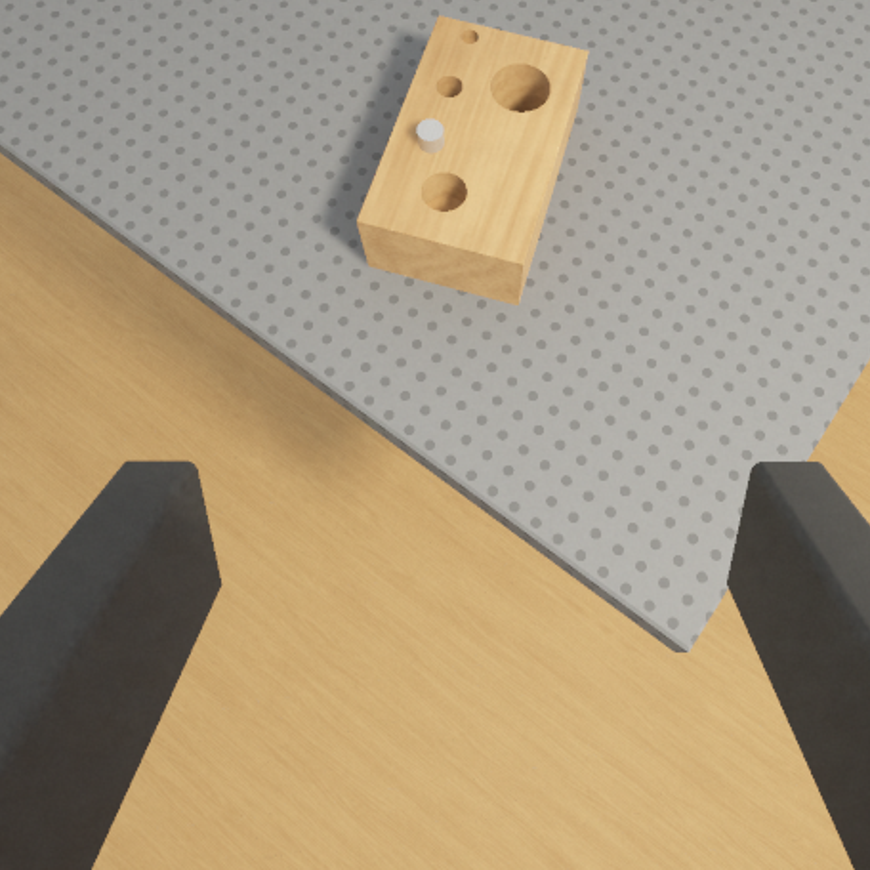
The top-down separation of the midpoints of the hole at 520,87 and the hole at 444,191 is 3.2 inches.
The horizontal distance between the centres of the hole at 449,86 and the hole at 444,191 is 2.7 inches.
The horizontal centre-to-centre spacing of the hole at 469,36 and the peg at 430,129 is 3.0 inches.
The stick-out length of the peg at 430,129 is 0.4 inches.
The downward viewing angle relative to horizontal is 73°.
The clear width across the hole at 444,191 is 1.0 inches.
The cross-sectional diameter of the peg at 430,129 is 0.6 inches.
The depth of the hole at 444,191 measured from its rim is 0.8 inches.
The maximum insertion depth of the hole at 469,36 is 0.2 inches.
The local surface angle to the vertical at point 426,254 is 0°.
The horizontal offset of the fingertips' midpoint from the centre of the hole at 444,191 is 8.6 inches.
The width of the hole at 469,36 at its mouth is 0.4 inches.
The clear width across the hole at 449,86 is 0.6 inches.
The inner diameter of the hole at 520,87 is 1.3 inches.
